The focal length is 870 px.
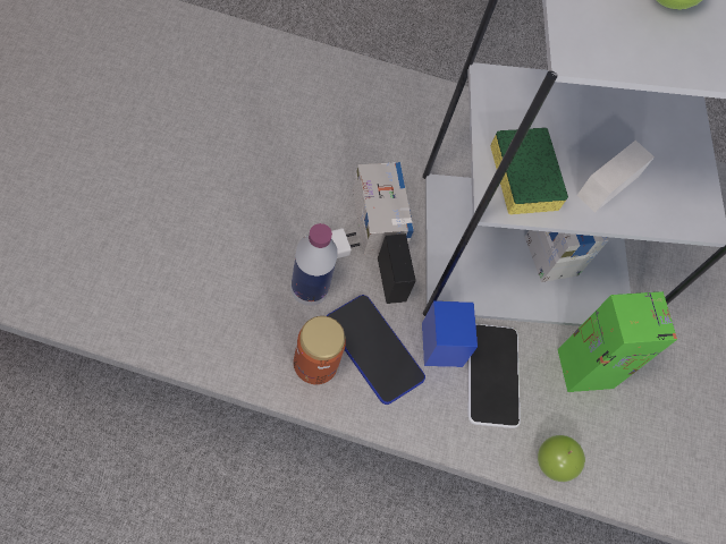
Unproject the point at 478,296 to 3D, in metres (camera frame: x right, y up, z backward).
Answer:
(0.173, -0.037, -1.315)

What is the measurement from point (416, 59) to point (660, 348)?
1.63 meters

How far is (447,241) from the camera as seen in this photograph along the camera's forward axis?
134.9cm

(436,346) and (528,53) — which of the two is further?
(528,53)

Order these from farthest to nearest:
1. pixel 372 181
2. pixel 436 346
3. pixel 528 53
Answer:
pixel 528 53
pixel 372 181
pixel 436 346

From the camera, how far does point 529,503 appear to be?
80.74 inches

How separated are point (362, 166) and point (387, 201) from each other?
0.07 metres

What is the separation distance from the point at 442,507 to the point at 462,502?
0.05m

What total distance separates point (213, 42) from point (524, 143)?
646 millimetres

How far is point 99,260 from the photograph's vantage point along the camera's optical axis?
1.26m

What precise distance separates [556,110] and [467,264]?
29.6cm

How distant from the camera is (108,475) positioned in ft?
6.36

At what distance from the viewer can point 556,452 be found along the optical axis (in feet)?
3.87

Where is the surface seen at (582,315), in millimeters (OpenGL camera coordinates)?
(330, -66, -1326)

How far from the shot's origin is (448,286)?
1.32 metres

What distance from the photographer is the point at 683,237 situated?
1.08 meters

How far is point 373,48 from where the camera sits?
101.39 inches

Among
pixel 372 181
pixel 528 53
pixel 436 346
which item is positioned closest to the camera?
pixel 436 346

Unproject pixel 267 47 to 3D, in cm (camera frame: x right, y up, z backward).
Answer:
(-16.4, 38.5, -147.5)

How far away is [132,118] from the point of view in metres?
1.38

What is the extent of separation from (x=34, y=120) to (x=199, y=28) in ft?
1.06

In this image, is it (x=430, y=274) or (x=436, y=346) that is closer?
(x=436, y=346)
